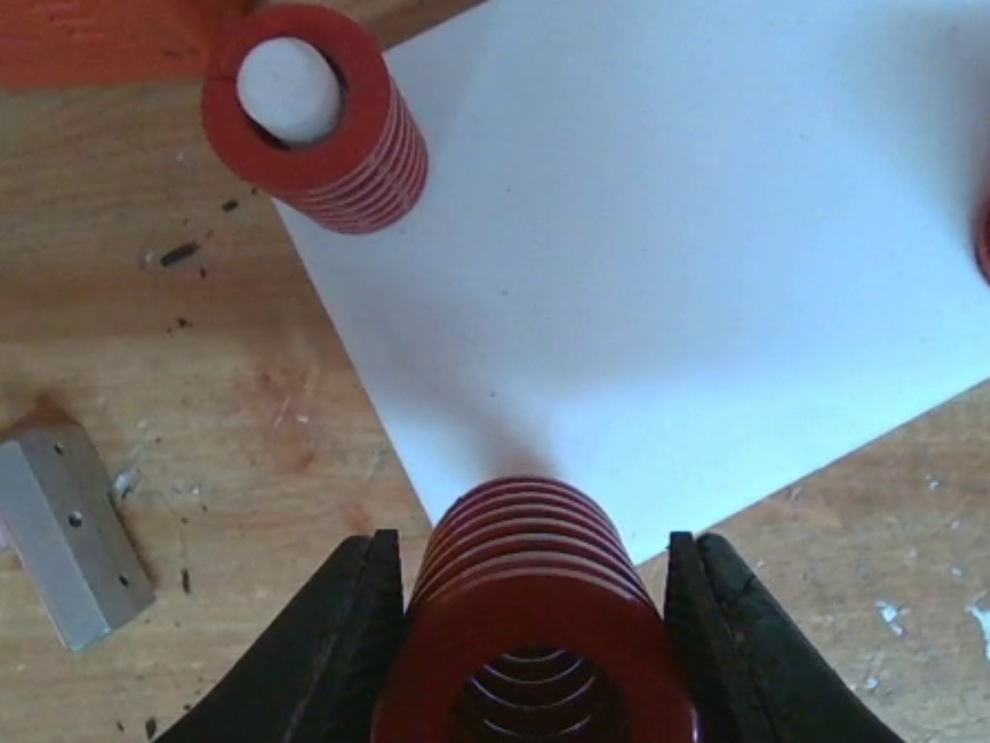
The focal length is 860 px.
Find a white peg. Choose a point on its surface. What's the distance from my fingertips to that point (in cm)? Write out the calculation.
Where the fingertips would meet: pixel (537, 577), depth: about 9.5 cm
White peg: pixel (287, 87), depth: about 12.4 cm
Forward = object depth - fingertip depth = 12.4 - 9.5 = 2.9 cm
Right of the fingertips: about -3.6 cm
Down from the fingertips: about -6.1 cm
Total distance = sqrt(forward^2 + right^2 + down^2) = sqrt(2.9^2 + (-3.6)^2 + (-6.1)^2) = 7.7 cm
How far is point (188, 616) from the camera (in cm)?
18.8
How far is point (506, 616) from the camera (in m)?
0.085
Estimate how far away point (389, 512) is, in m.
0.190
